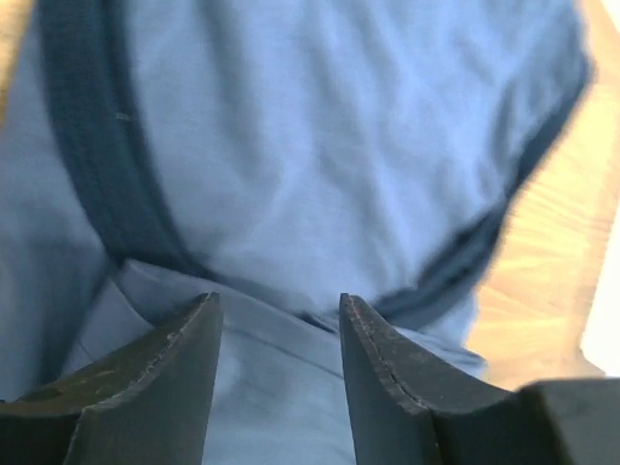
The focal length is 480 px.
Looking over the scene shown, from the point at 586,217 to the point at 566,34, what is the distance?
190 mm

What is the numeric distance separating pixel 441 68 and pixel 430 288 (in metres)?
0.12

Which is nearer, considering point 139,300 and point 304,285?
point 139,300

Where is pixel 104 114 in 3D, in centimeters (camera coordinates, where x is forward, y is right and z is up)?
(13.0, -5.7, 3.3)

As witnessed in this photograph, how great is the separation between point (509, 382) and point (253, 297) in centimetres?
31.2

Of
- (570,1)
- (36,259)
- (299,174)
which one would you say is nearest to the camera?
(36,259)

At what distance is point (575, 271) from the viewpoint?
0.46m

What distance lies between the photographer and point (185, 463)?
104mm

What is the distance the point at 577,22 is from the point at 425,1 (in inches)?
7.03

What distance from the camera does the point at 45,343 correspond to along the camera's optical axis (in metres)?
0.13

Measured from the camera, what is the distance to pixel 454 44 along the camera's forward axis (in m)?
0.25

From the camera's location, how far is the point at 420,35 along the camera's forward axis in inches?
9.04

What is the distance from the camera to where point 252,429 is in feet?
0.59

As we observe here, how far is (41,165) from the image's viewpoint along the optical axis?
0.12m

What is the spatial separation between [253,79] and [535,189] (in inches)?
10.67

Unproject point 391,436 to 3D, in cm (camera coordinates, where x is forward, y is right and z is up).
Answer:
(7.4, 1.3, -3.2)

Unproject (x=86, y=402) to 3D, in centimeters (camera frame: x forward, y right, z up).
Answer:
(6.7, -3.3, -2.5)

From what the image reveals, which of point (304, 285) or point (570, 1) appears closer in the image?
point (304, 285)

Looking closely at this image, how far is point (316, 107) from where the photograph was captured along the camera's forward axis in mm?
191

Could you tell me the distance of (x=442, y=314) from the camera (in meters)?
0.26

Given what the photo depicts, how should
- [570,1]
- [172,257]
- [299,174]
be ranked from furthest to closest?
1. [570,1]
2. [299,174]
3. [172,257]

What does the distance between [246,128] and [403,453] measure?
5.02 inches

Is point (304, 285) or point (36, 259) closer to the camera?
point (36, 259)
